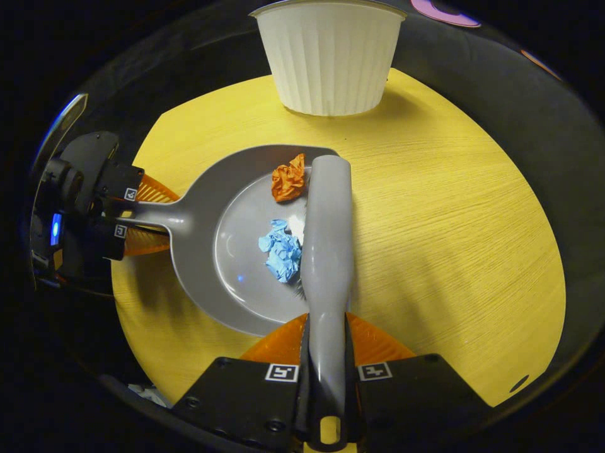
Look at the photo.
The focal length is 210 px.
* **the wooden tabletop at pixel [459, 239] depth value:** 0.200 meters
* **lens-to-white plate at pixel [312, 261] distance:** no white plate in view
* **pixel of the broom:** [326, 239]
